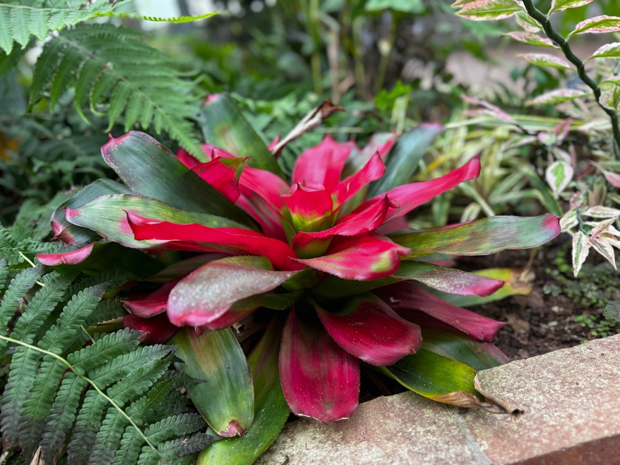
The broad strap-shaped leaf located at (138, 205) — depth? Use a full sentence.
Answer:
The camera sees the broad strap-shaped leaf located at (138, 205) at a depth of 661 millimeters.
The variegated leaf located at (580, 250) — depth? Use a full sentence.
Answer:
The camera sees the variegated leaf located at (580, 250) at a depth of 712 millimeters.
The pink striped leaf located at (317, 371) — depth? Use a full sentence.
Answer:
The camera sees the pink striped leaf located at (317, 371) at a depth of 655 millimeters.
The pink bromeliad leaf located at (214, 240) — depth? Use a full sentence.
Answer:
The camera sees the pink bromeliad leaf located at (214, 240) at a depth of 645 millimeters.
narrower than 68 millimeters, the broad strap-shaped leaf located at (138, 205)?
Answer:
Yes.
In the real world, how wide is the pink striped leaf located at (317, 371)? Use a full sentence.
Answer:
Width-wise, the pink striped leaf located at (317, 371) comes in at 76 millimeters.
